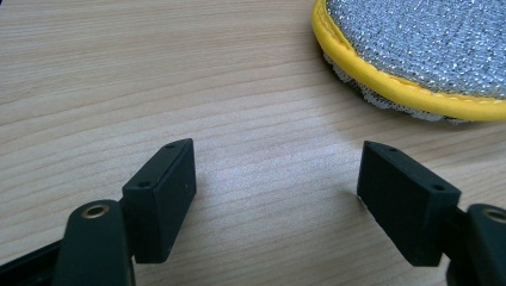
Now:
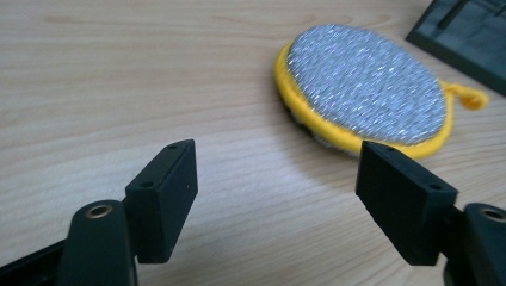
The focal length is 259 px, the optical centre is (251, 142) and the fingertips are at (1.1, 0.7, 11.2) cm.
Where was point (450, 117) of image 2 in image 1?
out of view
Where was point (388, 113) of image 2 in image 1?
[472, 56]
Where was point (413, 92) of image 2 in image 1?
out of view
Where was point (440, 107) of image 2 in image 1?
out of view
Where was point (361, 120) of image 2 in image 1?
[431, 67]
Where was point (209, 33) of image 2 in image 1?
out of view
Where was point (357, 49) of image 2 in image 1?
out of view
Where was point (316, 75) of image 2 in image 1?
[366, 15]
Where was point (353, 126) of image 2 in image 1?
[421, 75]
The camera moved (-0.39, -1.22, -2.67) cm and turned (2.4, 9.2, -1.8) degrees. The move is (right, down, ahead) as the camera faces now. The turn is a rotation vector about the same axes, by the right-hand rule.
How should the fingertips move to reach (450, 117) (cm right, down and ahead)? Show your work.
Same point in image 1: out of view, so can't triangulate
Depth by eye ≈ 16.8 cm
Right of the camera = (x - centre x) · depth / focal length = (450 - 251) · 16.8 / 259 = 12.9 cm
Down from the camera = (y - centre y) · depth / focal length = (117 - 142) · 16.8 / 259 = -1.6 cm
From the fingertips = (right, down, depth) - fingertips = (12.9, -1.6, 16.8) - (1.1, 0.7, 11.2) = (11.8, -2.3, 5.6) cm
Between the fingers? no
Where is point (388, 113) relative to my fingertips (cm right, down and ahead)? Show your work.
Same point in image 1: (472, 56)
Lens distortion: small
Without the rotation = (472, 56) rotated by (-2.4, -9.2, 1.8) degrees = (408, 82)
Disparity in y = 82 - 113 = -31 px
Pixels from centre = 82 - 142 = -60 px
Depth = (focal length · move down - pixels from centre · move ahead) / disparity = (259 · (-1.22) - (-60) · (-2.67)) / (-31) = (-315.98 - 160.2) / (-31) = -476.18 / (-31) = 15.4 cm
Right of the camera = (x - centre x) · depth / focal length = (388 - 251) · 15.4 / 259 = 8.1 cm
Down from the camera = (y - centre y) · depth / focal length = (113 - 142) · 15.4 / 259 = -1.7 cm
From the fingertips = (right, down, depth) - fingertips = (8.1, -1.7, 15.4) - (1.1, 0.7, 11.2) = (7.0, -2.4, 4.2) cm
Between the fingers? no
